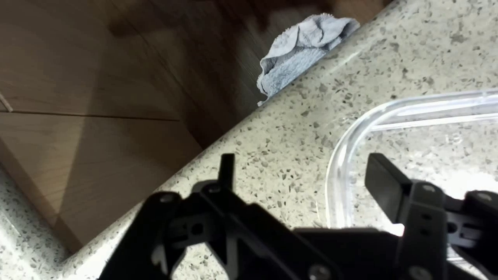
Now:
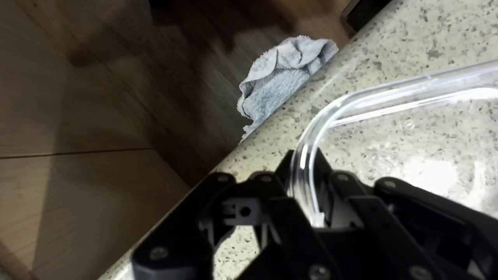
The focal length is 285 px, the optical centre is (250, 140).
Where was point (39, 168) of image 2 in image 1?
[73, 126]
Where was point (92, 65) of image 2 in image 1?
[130, 36]
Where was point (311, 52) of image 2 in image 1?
[333, 31]
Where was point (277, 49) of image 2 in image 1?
[298, 26]
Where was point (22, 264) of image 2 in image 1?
[51, 207]
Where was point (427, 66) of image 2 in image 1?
[448, 51]
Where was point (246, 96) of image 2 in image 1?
[265, 73]
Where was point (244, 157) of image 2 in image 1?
[249, 128]
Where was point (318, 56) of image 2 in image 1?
[340, 36]
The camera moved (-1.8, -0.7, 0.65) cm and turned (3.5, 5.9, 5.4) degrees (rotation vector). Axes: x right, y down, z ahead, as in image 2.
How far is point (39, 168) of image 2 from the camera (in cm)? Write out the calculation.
Match in image 1: (73, 126)
Lens distortion: small
With the camera's turn undone = (73, 126) rotated by (-3.5, -5.9, -5.4) degrees = (30, 162)
Disparity in x = 30 − 39 = -9 px, too small to triangulate
Depth ≈ 38.2 cm
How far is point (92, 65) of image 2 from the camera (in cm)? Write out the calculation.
Match in image 1: (130, 36)
Lens distortion: small
With the camera's turn undone = (130, 36) rotated by (-3.5, -5.9, -5.4) degrees = (88, 64)
Disparity in x = 88 − 92 = -4 px, too small to triangulate
Depth ≈ 102.9 cm
